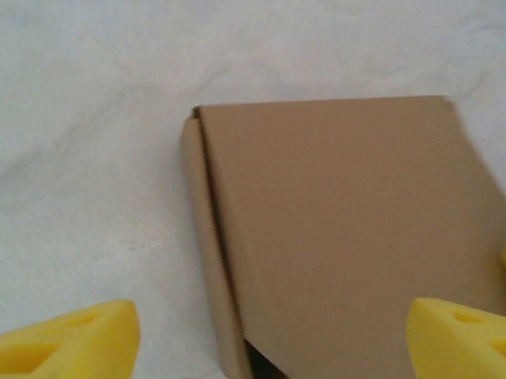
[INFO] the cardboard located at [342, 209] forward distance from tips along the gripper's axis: 11.0 centimetres.
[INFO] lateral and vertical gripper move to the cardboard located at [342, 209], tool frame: 4.0 centimetres to the right, 3.5 centimetres down.
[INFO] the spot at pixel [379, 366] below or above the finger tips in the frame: Below.
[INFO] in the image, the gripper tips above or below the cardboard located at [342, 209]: Below.
